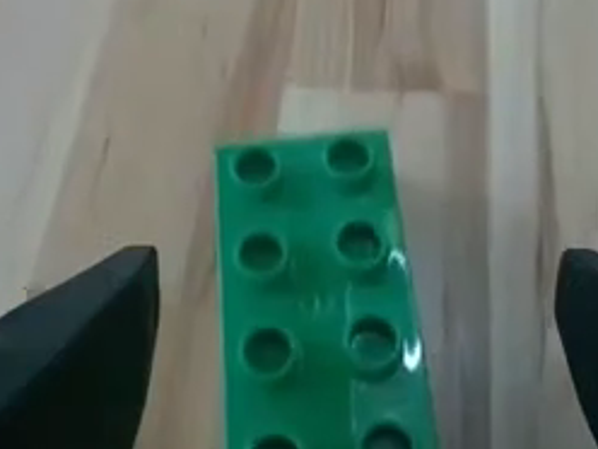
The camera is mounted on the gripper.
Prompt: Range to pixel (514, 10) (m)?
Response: 0.170 m

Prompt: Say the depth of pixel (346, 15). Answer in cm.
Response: 17.3 cm

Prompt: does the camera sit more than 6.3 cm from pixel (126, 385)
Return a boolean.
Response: true

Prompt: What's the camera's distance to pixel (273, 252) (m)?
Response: 0.129 m

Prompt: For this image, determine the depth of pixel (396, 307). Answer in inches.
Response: 4.8 in

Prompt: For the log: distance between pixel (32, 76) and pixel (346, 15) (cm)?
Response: 7.2 cm

